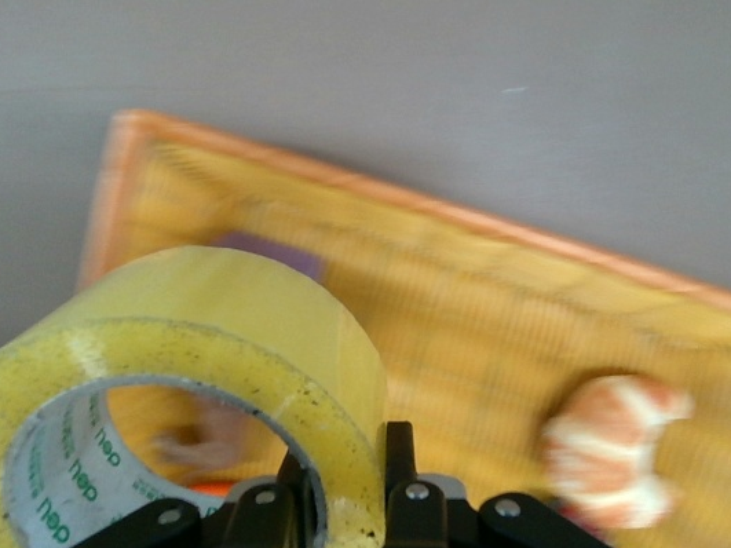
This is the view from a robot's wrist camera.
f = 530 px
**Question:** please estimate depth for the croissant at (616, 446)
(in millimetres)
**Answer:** 298 mm.

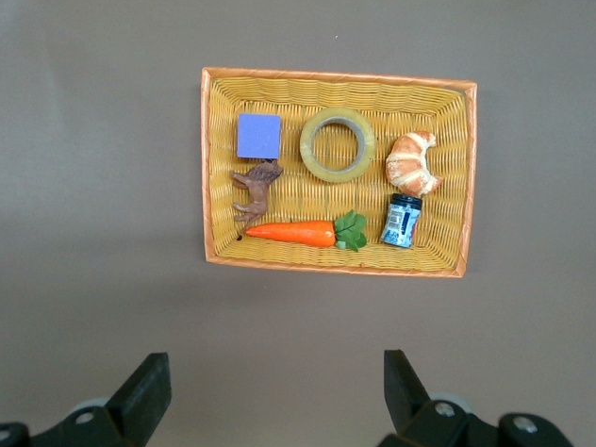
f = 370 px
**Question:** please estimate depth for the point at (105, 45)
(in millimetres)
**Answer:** 573 mm.

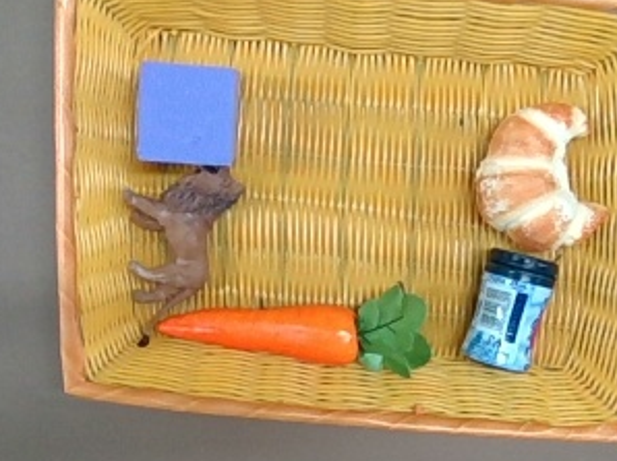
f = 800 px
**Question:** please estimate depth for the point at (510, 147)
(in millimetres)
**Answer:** 529 mm.

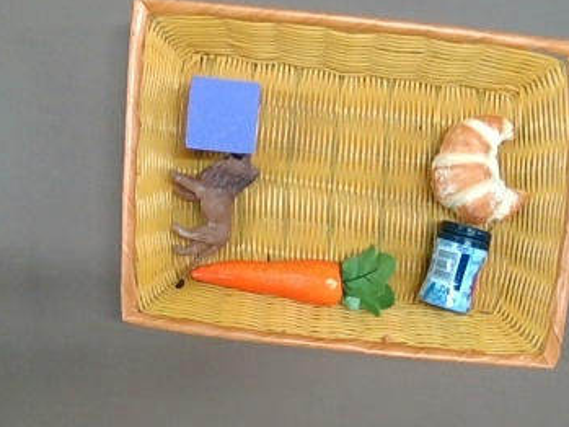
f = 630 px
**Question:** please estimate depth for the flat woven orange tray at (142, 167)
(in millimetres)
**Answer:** 551 mm.

